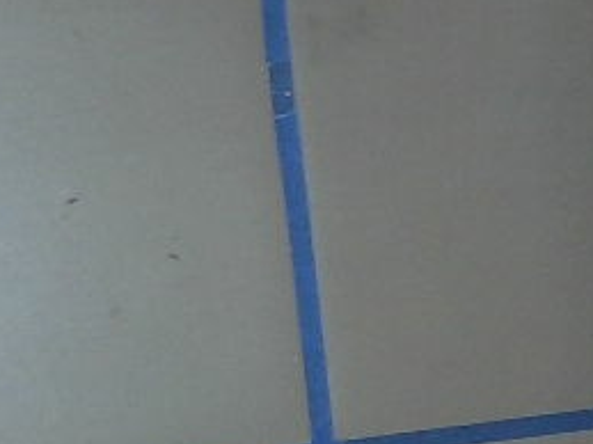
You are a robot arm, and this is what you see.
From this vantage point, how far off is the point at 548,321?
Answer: 0.470 meters.
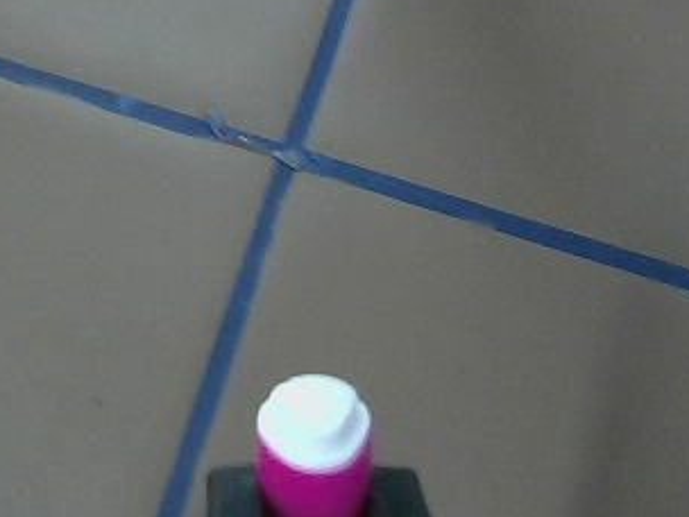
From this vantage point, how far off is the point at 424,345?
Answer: 0.455 meters.
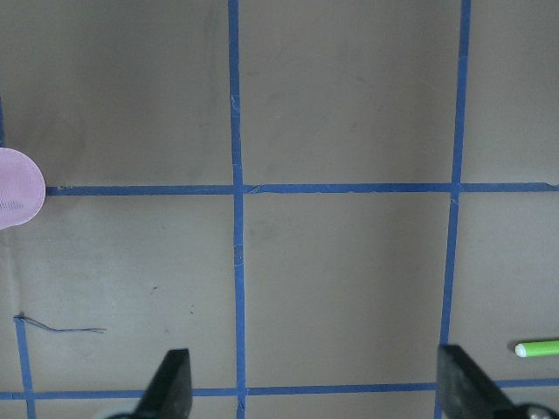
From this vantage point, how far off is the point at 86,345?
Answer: 0.461 meters.
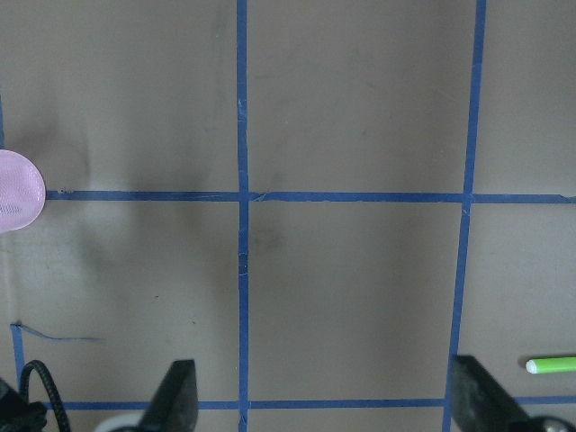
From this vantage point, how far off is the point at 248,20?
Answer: 0.410 meters.
